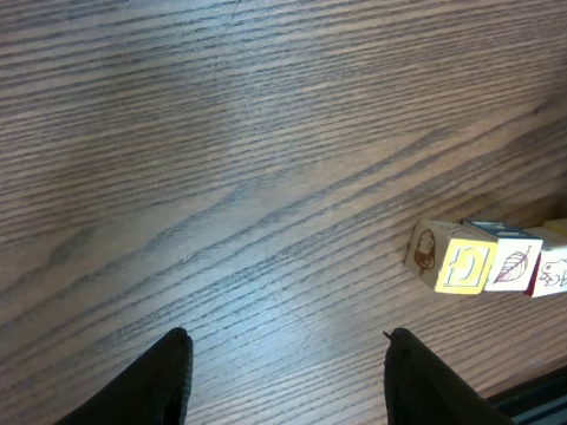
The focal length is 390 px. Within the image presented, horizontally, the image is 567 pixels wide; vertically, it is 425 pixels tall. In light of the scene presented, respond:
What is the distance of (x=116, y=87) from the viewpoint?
15.9cm

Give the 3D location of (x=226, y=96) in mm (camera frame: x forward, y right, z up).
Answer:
(170, -25, 52)

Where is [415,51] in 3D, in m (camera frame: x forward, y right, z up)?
(0.185, 0.064, 0.078)

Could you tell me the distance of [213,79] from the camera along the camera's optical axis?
16.7cm

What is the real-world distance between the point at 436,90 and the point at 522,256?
99 millimetres

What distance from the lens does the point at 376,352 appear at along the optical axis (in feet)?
0.78

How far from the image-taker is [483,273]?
19.8cm

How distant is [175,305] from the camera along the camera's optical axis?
196 mm

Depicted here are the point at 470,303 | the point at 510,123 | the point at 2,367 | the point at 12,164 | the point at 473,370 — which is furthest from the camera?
the point at 473,370

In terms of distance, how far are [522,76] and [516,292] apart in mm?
137

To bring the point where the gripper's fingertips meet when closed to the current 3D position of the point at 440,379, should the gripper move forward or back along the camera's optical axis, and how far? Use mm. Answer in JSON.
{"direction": "back", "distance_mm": 28}

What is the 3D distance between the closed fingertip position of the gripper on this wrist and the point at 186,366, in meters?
0.03

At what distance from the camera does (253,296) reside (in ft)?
0.67

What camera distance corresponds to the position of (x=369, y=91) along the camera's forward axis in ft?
0.61

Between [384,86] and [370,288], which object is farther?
[370,288]

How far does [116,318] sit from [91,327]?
0.01m

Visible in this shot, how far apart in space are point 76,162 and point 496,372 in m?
0.30

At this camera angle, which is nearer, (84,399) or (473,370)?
(84,399)

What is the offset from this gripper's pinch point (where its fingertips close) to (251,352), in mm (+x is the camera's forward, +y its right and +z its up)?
(120, -17, -45)

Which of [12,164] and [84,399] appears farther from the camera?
[84,399]

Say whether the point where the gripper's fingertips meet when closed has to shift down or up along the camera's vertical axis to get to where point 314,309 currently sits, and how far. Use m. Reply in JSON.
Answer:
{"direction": "down", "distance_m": 0.021}

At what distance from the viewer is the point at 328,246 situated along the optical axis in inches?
8.11

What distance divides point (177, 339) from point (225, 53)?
122 mm

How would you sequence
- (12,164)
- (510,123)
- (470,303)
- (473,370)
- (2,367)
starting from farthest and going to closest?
(473,370), (470,303), (510,123), (2,367), (12,164)

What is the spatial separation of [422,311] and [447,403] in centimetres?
18.8

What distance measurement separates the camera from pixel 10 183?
160 mm

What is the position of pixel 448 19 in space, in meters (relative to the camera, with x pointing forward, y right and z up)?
(0.183, 0.079, 0.093)
